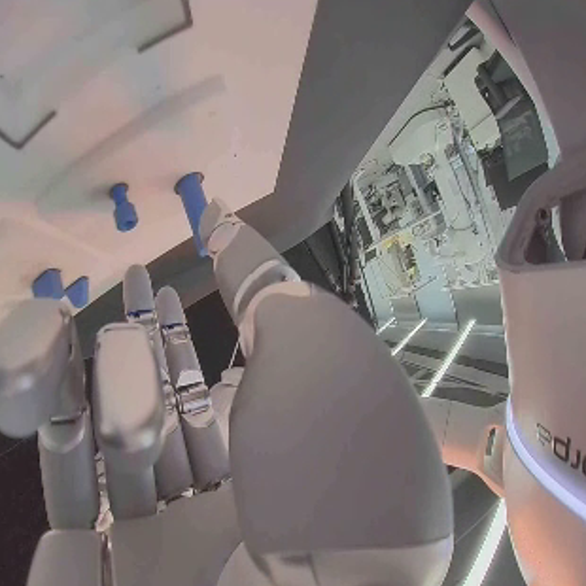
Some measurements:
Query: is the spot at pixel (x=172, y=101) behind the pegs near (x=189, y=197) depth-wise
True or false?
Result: false
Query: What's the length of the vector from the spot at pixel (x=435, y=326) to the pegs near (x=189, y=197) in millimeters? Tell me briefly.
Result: That's roughly 4563 mm.
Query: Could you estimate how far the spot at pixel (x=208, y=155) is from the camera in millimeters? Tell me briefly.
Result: 164 mm, roughly.
